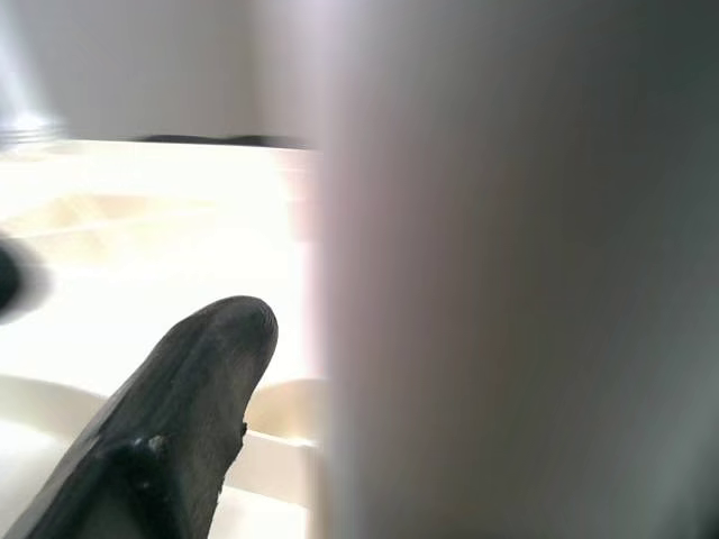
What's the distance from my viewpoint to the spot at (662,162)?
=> 7.1 cm from the camera.
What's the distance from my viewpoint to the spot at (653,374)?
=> 8.4 cm from the camera.
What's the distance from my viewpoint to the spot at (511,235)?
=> 8.5 cm from the camera.
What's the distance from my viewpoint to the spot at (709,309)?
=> 7.8 cm from the camera.
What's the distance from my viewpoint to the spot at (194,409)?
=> 6.6 cm from the camera.
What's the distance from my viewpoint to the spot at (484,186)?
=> 8.4 cm from the camera.
